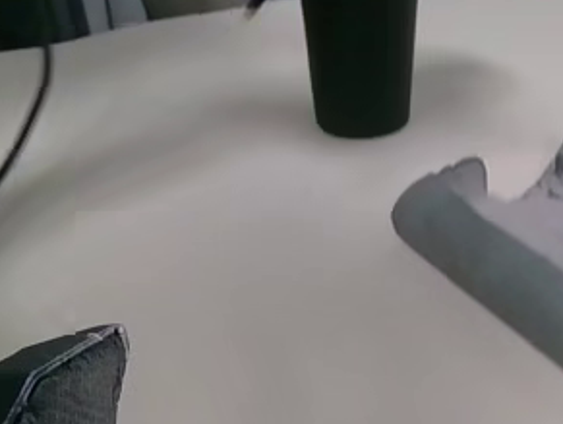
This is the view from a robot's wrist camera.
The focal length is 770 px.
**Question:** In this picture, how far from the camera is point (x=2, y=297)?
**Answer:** around 34.8 cm

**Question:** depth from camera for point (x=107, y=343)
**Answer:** around 9.7 cm

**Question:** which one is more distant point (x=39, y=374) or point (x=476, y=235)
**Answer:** point (x=476, y=235)

